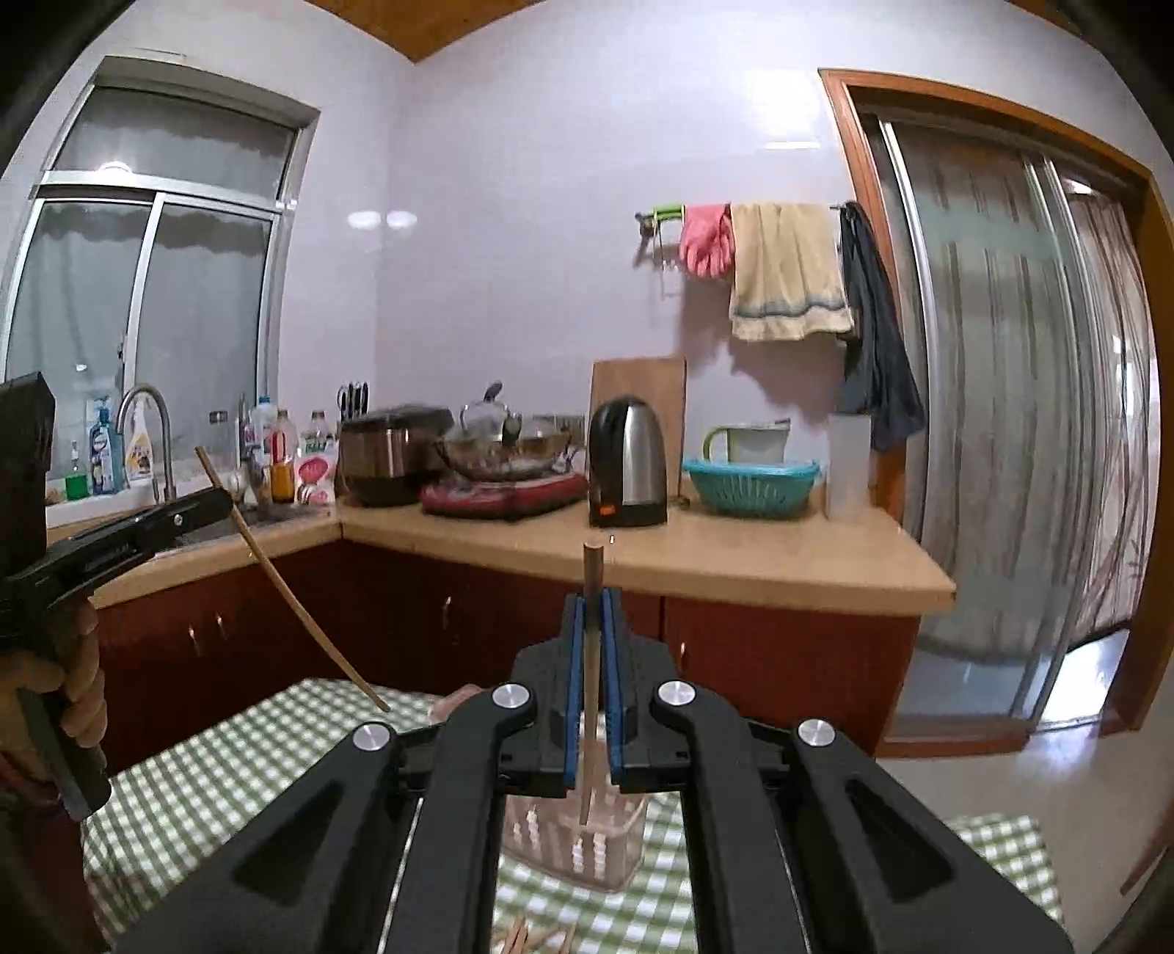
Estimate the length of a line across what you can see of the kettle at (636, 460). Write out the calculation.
Actual span ≈ 13.8 cm
Edges: (589, 462), (664, 460)
Span in the image = √((664 − 589)² + (462 − 460)²) = 75 px
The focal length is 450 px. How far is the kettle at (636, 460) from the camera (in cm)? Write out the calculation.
Depth = focal length × actual span / span in the image = 450 × 13.8 / 75 = 82.8 cm
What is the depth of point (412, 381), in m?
1.492
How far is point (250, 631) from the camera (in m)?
0.675
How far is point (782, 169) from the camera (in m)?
0.888
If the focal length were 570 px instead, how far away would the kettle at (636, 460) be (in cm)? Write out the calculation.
Depth = focal length × actual span / span in the image = 570 × 13.8 / 75 = 104.9 cm
